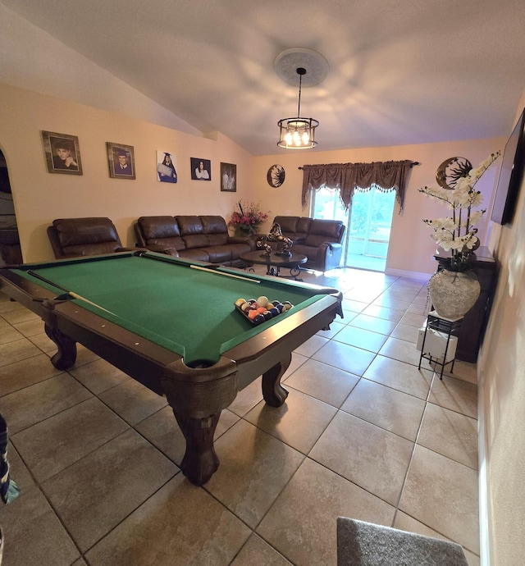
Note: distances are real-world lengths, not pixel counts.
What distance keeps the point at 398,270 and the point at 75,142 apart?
5.89 m

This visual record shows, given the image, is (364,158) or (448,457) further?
(364,158)

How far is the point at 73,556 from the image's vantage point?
3.76 ft

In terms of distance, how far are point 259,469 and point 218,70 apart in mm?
4532

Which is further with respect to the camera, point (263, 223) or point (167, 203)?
point (263, 223)

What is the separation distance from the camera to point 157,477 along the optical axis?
1.48 meters

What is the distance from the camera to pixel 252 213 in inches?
273

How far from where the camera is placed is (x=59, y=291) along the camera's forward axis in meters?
1.76

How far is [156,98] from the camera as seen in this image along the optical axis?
502 centimetres

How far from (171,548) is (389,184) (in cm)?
591

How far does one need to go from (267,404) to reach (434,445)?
3.41ft

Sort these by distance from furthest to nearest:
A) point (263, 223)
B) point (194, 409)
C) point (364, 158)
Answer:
point (263, 223)
point (364, 158)
point (194, 409)

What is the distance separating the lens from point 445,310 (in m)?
2.31

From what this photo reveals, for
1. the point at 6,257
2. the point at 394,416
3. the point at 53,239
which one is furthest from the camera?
the point at 6,257

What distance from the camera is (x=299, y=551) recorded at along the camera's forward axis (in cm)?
119

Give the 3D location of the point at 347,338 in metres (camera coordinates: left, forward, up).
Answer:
(-0.89, 3.05, -0.58)

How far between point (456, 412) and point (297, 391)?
3.59ft

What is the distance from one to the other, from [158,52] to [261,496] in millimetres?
4767

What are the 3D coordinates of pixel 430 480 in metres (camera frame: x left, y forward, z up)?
(-0.87, 1.51, -1.03)

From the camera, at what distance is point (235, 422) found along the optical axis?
1.87 m

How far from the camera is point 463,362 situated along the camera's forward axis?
105 inches

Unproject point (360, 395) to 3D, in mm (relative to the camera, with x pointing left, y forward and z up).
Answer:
(-727, 2150, -836)

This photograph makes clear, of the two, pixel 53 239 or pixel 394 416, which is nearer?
pixel 394 416
